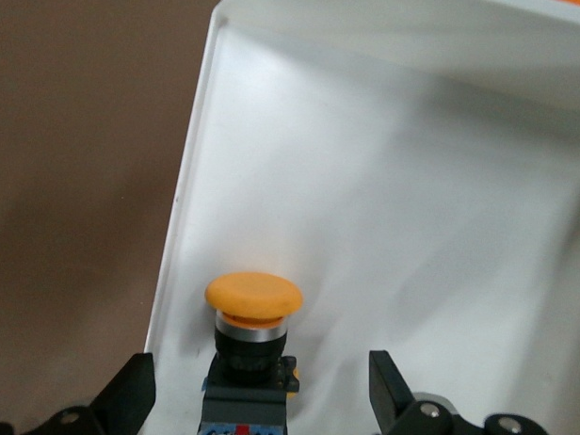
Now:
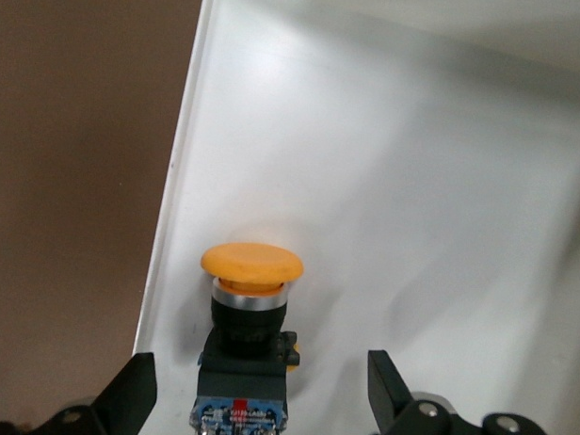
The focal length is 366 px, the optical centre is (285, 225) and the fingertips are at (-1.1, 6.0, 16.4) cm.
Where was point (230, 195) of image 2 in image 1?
[232, 226]
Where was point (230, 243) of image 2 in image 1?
[232, 273]
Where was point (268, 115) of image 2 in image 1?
[268, 149]
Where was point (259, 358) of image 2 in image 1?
[260, 385]
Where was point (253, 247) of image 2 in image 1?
[255, 277]
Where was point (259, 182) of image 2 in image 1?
[260, 213]
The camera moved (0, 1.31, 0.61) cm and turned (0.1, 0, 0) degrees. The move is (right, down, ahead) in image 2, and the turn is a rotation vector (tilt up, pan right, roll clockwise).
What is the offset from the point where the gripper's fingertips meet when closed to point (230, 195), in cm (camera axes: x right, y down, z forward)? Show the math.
Match in image 1: (232, 226)
Lens distortion: small
Without the rotation = (232, 226) rotated by (-0.1, 0, 0) degrees = (232, 227)
Shift in y = 227 - 195 = 32 px
Pixels from centre = 227 - 225 = 2 px
Depth = (focal length × move down - pixels from centre × move ahead) / shift = (366 × 1.31 - 2 × 0.61) / 32 = (479.46 - 1.22) / 32 = 478.24 / 32 = 14.9 cm
Right of the camera = (x - centre x) × depth / focal length = (230 - 285) × 14.9 / 366 = -2.2 cm
Down from the camera = (y - centre y) × depth / focal length = (195 - 225) × 14.9 / 366 = -1.2 cm
From the fingertips = (right, down, depth) - fingertips = (-2.2, -1.2, 14.9) - (-1.1, 6.0, 16.4) = (-1.1, -7.2, -1.5) cm
Between the fingers? no
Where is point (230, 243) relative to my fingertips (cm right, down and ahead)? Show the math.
Match in image 1: (232, 273)
Lens distortion: small
Without the rotation = (232, 273) rotated by (-0.1, 0, 0) degrees = (232, 274)
Shift in y = 274 - 243 = 31 px
Pixels from centre = 274 - 225 = 49 px
Depth = (focal length × move down - pixels from centre × move ahead) / shift = (366 × 1.31 - 49 × 0.61) / 31 = (479.46 - 29.89) / 31 = 449.57 / 31 = 14.5 cm
Right of the camera = (x - centre x) × depth / focal length = (230 - 285) × 14.5 / 366 = -2.2 cm
Down from the camera = (y - centre y) × depth / focal length = (243 - 225) × 14.5 / 366 = 0.7 cm
From the fingertips = (right, down, depth) - fingertips = (-2.2, 0.7, 14.5) - (-1.1, 6.0, 16.4) = (-1.1, -5.3, -1.9) cm
Between the fingers? no
